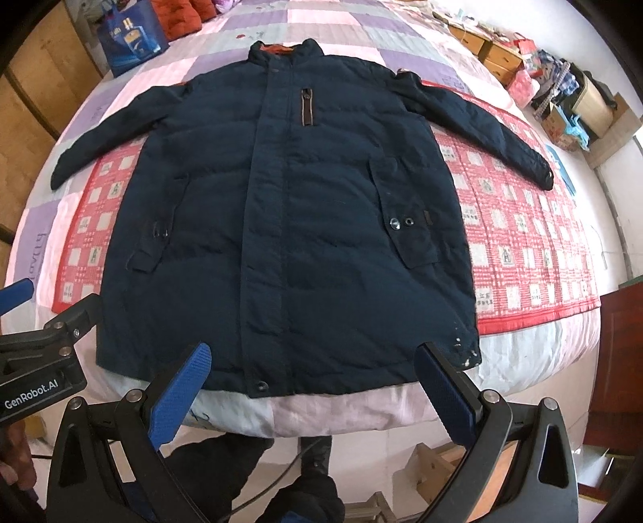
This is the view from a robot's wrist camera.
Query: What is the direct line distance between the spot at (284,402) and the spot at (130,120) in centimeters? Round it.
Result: 67 centimeters
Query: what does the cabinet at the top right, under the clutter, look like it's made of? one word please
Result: wood
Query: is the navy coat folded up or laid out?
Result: it's laid out flat with its sleeves spread.
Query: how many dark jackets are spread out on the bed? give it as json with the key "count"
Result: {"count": 1}
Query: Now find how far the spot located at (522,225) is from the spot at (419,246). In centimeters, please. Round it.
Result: 31 centimeters
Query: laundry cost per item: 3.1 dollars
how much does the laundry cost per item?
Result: 3.1 dollars
